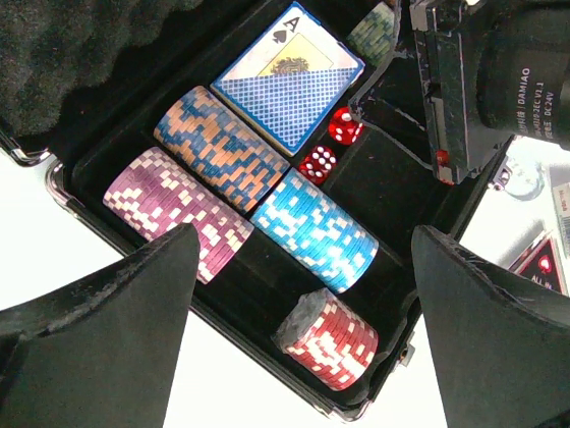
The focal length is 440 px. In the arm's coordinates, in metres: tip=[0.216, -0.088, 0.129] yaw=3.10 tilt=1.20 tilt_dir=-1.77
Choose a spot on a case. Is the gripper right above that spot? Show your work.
Case: at (385, 189)
Going straight down, the gripper lands at: (229, 268)
Error right in the image: about 0.109 m
Error up in the image: about 0.059 m
Image right, in the arm's axes = (cos(yaw), sin(yaw)) = (cos(3.10), sin(3.10)) = (-0.999, 0.042)
Image up, in the arm's axes = (-sin(yaw), cos(yaw)) = (-0.042, -0.999)
Move = error right * image right + error up * image up = 0.109 * (-0.999, 0.042) + 0.059 * (-0.042, -0.999) = (-0.111, -0.054) m
Goal = tip + move = (0.216, -0.088) + (-0.111, -0.054) = (0.105, -0.142) m
Distance to move = sqrt((-0.111)^2 + (-0.054)^2) = 0.123 m
Lined up (within 0.02 m)? 0.123 >= 0.02, so no
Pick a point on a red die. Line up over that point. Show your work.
Red die: at (319, 163)
Going straight down, the gripper lands at: (229, 268)
Error right in the image: about 0.049 m
Error up in the image: about 0.064 m
Image right, in the arm's axes = (cos(yaw), sin(yaw)) = (cos(3.10), sin(3.10)) = (-0.999, 0.042)
Image up, in the arm's axes = (-sin(yaw), cos(yaw)) = (-0.042, -0.999)
Move = error right * image right + error up * image up = 0.049 * (-0.999, 0.042) + 0.064 * (-0.042, -0.999) = (-0.052, -0.062) m
Goal = tip + move = (0.216, -0.088) + (-0.052, -0.062) = (0.164, -0.150) m
Distance to move = sqrt((-0.052)^2 + (-0.062)^2) = 0.081 m
Lined up before the move (within 0.02 m)? 0.081 >= 0.02, so no
